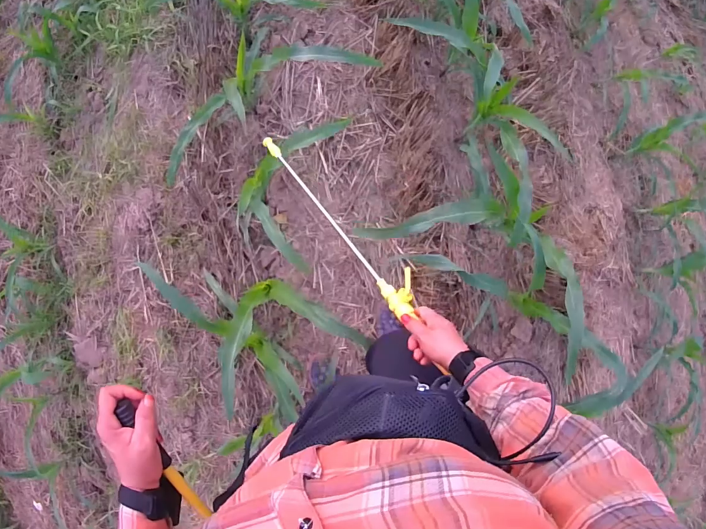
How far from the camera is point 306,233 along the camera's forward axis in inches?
47.53

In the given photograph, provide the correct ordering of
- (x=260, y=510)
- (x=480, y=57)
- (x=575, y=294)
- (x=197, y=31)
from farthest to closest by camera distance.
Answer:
(x=197, y=31) > (x=480, y=57) > (x=575, y=294) > (x=260, y=510)

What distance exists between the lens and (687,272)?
1.007m

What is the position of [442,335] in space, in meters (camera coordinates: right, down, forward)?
(0.124, 0.099, 0.523)

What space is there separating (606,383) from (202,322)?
1.381 meters

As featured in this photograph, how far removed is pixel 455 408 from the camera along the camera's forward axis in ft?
1.185

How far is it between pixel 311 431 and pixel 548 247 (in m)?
0.719

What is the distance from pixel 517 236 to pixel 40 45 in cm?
154.5

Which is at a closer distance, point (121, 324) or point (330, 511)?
point (330, 511)

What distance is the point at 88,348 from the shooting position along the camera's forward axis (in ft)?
3.316

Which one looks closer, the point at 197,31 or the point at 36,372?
the point at 36,372

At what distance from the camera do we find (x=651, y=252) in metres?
1.298

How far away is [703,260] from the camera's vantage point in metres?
0.942

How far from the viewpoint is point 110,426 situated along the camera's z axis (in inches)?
11.79

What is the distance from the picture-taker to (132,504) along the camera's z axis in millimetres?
293

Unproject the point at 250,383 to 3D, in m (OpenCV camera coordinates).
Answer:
(-0.307, 0.356, 1.105)

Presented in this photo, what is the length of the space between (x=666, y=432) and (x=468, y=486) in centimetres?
147.4

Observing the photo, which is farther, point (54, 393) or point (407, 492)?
point (54, 393)

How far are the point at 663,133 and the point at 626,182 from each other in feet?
1.020

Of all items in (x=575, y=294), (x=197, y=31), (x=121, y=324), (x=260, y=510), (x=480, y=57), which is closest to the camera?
(x=260, y=510)

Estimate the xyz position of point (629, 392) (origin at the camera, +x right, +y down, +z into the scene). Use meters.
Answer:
(0.761, 0.354, 0.833)

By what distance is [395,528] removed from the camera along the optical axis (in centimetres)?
19.1

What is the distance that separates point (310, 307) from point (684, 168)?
6.459 feet
